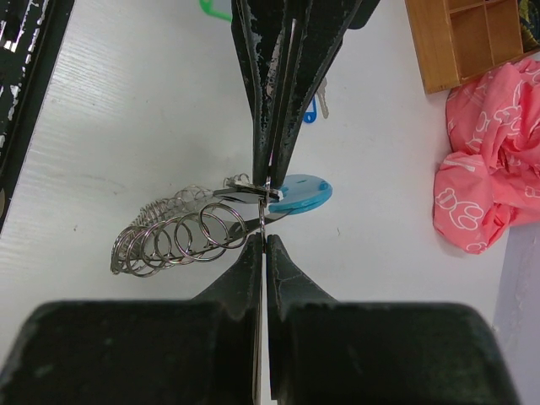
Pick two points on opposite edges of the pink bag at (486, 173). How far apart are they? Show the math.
True size ≈ 23.7 cm
Opposite edges: (486, 73), (486, 248)
Apparent size = 248 - 73 = 175 px
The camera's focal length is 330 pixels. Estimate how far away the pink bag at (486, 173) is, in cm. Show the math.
Depth = focal length * true size / apparent size = 330 * 23.7 / 175 = 44.7 cm
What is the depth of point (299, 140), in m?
0.353
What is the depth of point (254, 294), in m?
0.083
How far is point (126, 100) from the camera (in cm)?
26.9
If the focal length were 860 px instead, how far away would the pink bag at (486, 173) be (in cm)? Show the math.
Depth = focal length * true size / apparent size = 860 * 23.7 / 175 = 116.5 cm
